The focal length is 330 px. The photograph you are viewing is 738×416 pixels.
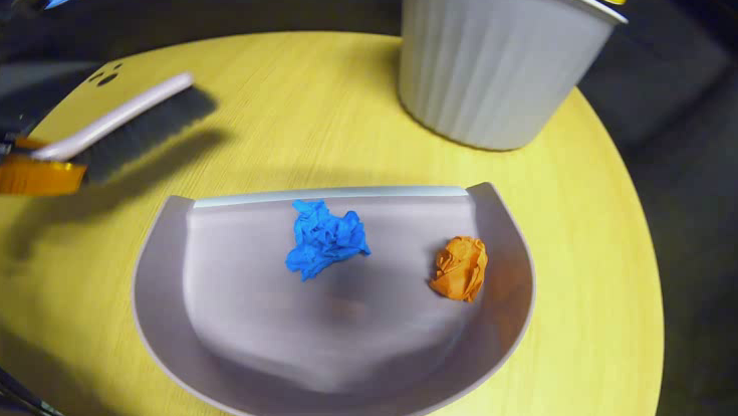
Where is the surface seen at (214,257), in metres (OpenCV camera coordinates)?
(-0.094, 0.031, 0.178)

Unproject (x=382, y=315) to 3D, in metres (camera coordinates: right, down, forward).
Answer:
(0.008, 0.066, 0.166)

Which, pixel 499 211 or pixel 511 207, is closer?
pixel 499 211

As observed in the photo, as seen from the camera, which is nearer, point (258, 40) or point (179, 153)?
point (179, 153)

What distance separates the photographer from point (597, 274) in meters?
0.255

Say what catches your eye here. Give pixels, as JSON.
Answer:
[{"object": "garbage bin", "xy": [493, 48]}]

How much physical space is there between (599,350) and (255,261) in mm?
303

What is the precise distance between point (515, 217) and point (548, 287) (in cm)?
8.0

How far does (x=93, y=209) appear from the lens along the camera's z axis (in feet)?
0.908

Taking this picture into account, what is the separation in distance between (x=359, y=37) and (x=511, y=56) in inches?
14.70

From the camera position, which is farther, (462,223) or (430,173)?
(430,173)

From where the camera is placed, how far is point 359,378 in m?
0.141

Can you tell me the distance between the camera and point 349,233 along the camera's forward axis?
7.26 inches

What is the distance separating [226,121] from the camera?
35.7cm

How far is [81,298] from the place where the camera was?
0.692 ft

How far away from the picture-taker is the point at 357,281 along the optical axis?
176 millimetres

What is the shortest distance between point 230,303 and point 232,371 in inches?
1.80

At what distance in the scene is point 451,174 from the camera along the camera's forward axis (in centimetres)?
31.6
